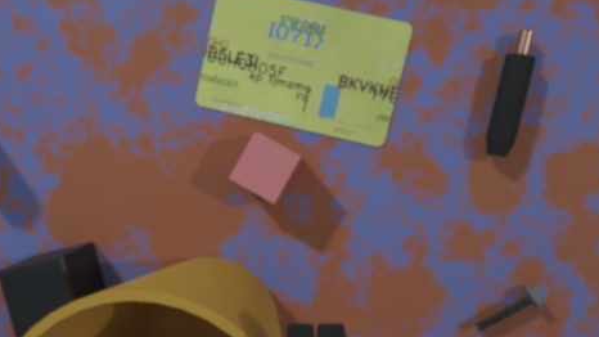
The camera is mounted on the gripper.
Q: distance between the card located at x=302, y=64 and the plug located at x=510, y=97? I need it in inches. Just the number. 3.4
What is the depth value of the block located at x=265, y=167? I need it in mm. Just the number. 202
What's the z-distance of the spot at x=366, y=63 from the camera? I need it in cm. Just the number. 21.8
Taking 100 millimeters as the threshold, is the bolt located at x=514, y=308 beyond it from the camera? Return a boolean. True
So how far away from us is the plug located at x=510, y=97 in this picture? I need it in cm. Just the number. 20.6
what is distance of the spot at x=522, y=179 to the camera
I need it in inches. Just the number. 8.6
